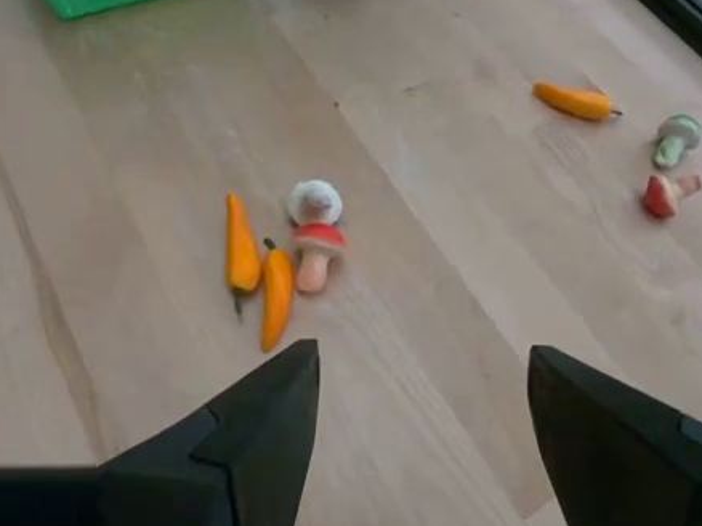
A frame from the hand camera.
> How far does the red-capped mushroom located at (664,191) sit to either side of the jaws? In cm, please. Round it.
right by 16
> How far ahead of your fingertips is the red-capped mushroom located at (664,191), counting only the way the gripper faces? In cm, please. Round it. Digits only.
22
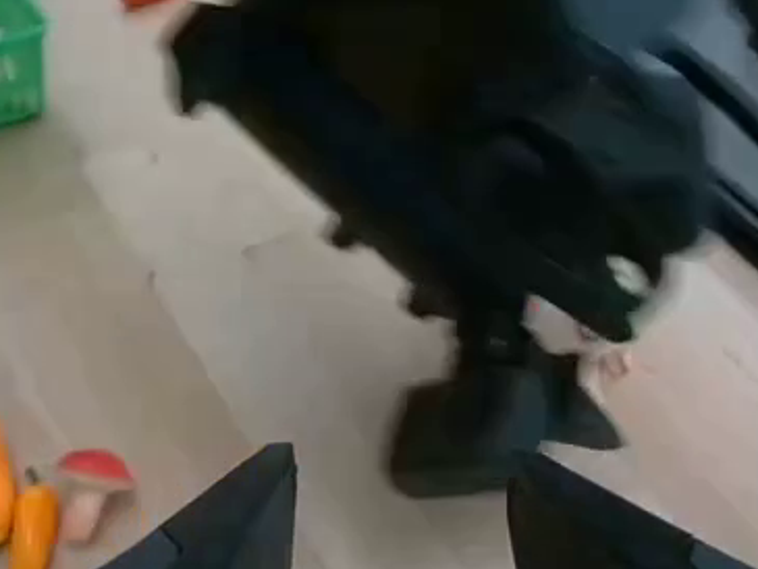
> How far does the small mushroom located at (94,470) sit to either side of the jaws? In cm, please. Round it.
left by 11
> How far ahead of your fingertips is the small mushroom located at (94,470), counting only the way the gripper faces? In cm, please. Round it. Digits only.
13
